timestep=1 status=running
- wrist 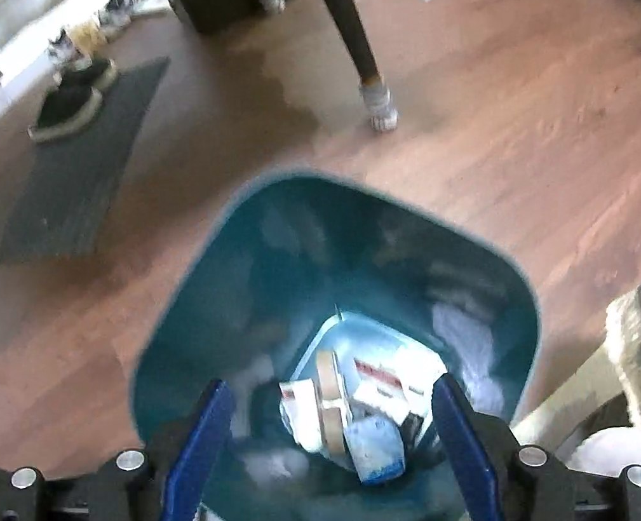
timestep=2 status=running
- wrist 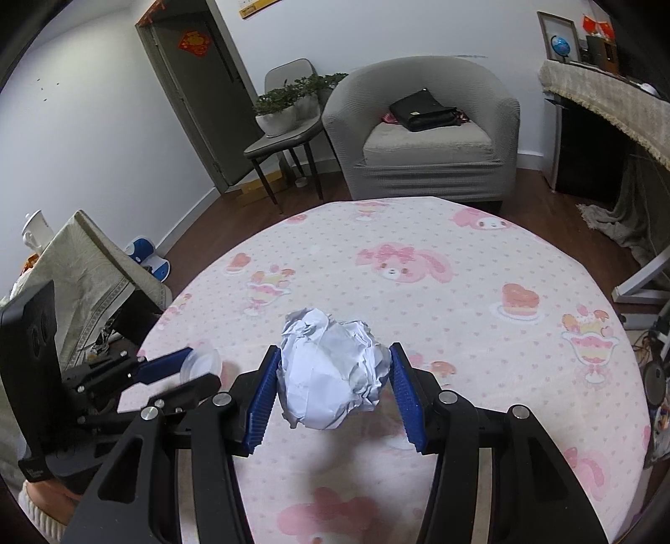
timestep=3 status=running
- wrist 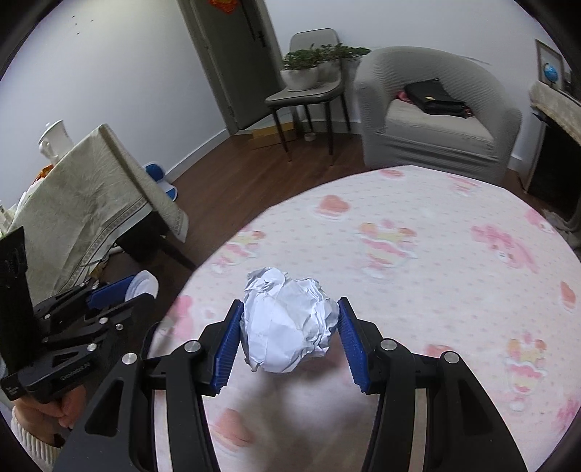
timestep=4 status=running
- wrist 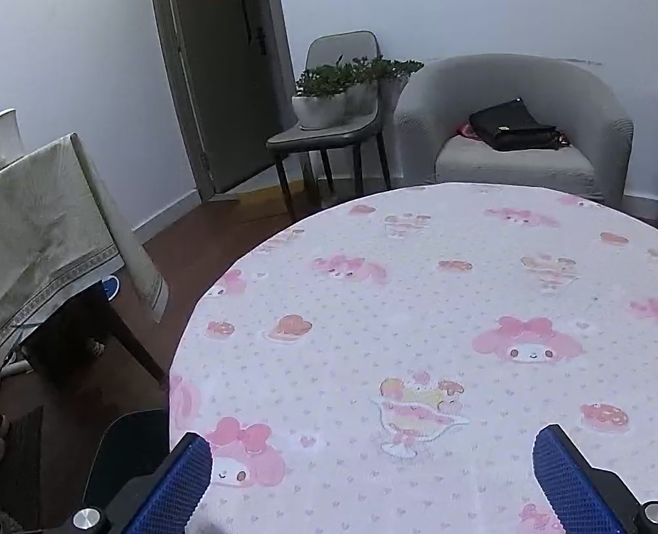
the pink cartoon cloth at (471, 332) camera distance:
257 mm
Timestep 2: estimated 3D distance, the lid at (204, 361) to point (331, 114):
862 mm
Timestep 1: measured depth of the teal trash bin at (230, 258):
289 mm
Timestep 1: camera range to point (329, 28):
790 mm
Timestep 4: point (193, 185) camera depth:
2480 mm
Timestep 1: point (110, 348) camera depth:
565 mm
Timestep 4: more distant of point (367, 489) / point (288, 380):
point (288, 380)
